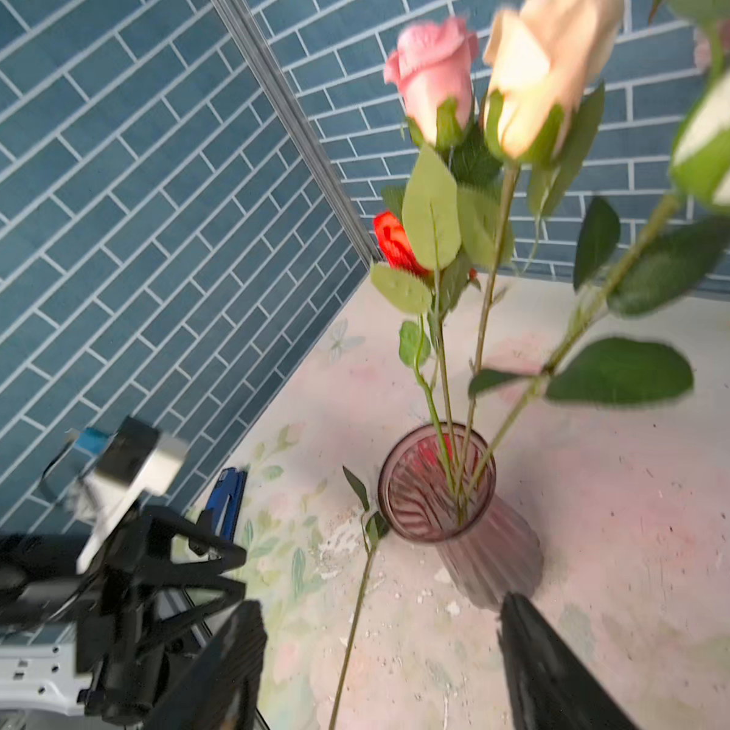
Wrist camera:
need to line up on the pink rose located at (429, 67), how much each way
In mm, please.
right: 32, then up: 130
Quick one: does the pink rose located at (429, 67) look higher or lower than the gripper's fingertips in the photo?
higher
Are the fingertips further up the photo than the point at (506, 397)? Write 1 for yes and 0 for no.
0
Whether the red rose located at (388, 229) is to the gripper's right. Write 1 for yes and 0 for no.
1
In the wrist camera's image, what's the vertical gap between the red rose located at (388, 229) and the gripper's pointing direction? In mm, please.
up: 45
